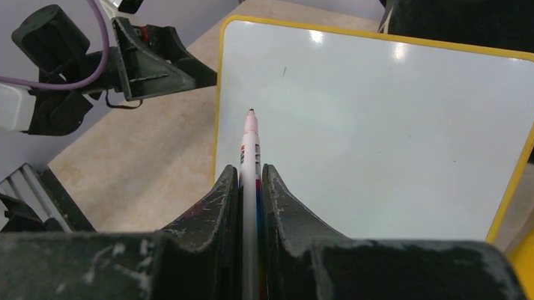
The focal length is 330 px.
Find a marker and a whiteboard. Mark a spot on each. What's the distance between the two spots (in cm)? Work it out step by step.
Marker: at (249, 158), depth ≈ 15.1 cm
Whiteboard: at (401, 117), depth ≈ 32.5 cm
Difference across the image ≈ 14.8 cm
Depth difference = 32.5 - 15.1 = 17.4 cm
Straight-line distance = √(difference across the image² + depth difference²) = √(14.8² + 17.4²) = 22.8 cm
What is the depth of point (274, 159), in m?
0.41
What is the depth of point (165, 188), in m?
0.58
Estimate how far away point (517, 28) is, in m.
0.36
